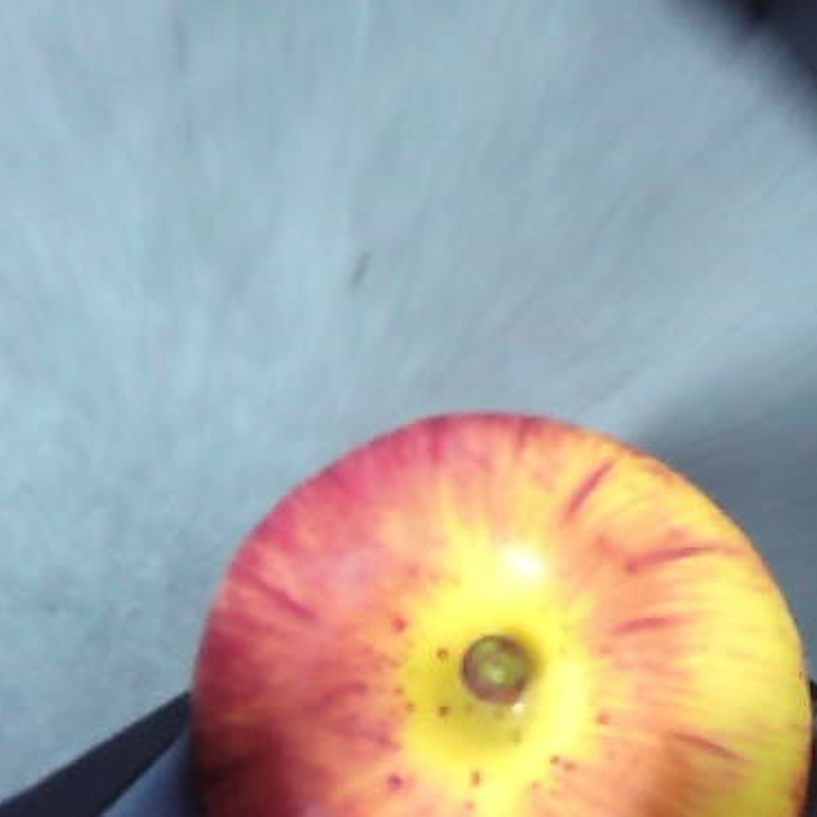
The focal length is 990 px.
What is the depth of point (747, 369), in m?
0.230
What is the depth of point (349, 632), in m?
0.100
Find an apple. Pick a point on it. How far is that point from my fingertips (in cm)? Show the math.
Where the fingertips would meet: at (513, 701), depth ≈ 13.4 cm
Apple: at (504, 701), depth ≈ 9.9 cm
Forward = object depth − fingertip depth = 9.9 − 13.4 = -3.5 cm
Right of the fingertips ≈ -0.1 cm
Down from the fingertips ≈ -0.7 cm
Distance = √(forward² + right² + down²) = √((-3.5)² + (-0.1)² + (-0.7)²) = 3.6 cm
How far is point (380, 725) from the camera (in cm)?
9.8
